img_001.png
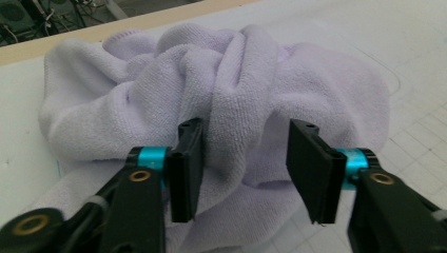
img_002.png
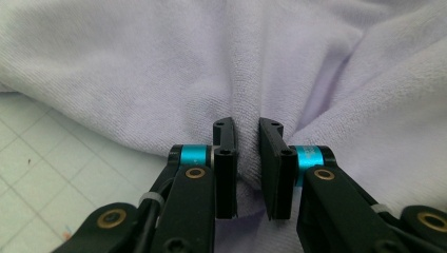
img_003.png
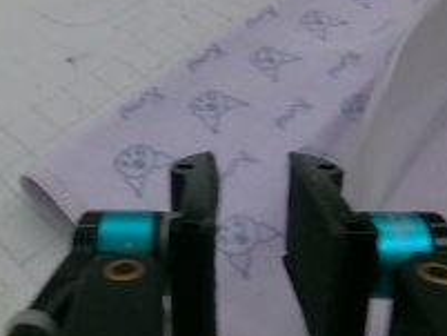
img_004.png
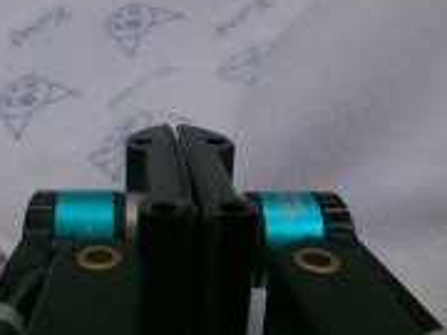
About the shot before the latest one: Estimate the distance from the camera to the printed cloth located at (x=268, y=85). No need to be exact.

28 cm

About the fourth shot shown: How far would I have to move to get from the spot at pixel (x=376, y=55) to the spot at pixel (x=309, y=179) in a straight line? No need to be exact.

5 cm

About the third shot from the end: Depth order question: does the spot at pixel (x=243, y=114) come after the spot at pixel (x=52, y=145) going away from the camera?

no

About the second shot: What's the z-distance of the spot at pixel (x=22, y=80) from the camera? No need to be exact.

12 cm

